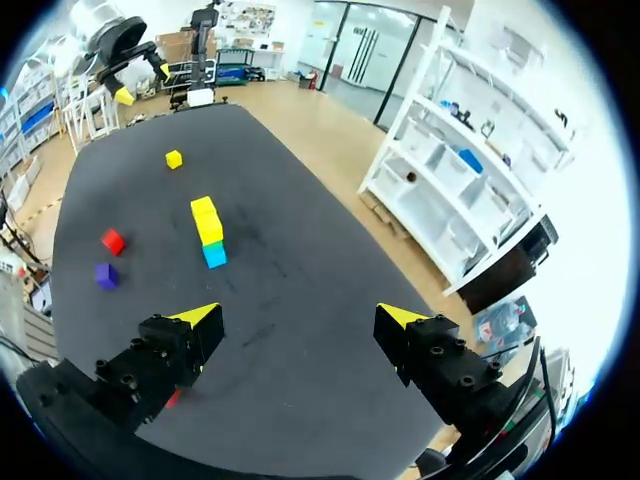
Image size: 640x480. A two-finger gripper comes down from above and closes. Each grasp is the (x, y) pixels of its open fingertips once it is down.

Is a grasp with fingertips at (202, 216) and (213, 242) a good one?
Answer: No

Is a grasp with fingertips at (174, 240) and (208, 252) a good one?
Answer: No

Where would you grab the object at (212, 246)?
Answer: [[190, 234], [224, 223]]

